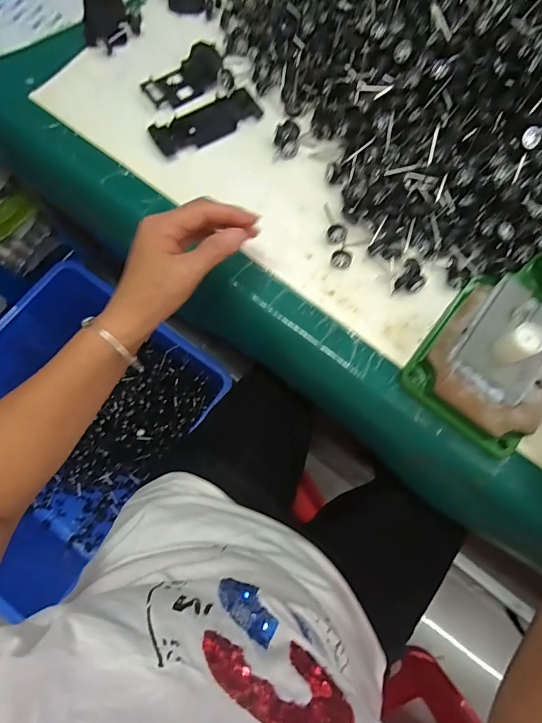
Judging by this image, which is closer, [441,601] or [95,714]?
[95,714]

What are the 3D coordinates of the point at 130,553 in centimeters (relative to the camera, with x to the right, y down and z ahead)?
(-13.9, 19.0, 39.0)

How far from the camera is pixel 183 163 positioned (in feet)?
1.401

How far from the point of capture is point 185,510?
42.2cm

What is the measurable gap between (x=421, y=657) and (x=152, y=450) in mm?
857

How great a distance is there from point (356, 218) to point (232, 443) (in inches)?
13.98

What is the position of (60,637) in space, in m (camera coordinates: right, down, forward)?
(-0.108, 0.142, 0.203)

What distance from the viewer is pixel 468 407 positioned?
34.0 cm

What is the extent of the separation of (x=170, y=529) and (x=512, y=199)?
468 millimetres

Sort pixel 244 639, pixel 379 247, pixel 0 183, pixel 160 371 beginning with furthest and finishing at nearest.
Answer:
pixel 160 371 > pixel 0 183 > pixel 379 247 > pixel 244 639

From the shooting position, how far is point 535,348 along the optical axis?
311mm

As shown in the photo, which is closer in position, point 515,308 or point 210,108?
point 515,308

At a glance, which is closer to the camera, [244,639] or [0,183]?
[244,639]

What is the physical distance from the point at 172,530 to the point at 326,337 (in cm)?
25.0

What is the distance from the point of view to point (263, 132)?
43.8 centimetres

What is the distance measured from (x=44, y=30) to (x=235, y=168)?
294mm

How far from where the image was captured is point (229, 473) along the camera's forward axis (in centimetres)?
57.8

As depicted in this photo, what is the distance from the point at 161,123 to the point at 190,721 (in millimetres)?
503

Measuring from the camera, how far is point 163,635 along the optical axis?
0.742ft

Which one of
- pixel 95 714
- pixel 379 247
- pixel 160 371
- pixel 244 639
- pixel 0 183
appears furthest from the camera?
pixel 160 371

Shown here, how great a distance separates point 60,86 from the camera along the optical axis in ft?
1.461

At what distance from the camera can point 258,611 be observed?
27.4 cm

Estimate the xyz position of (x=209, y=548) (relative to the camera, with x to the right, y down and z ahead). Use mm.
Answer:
(-58, 176, 373)
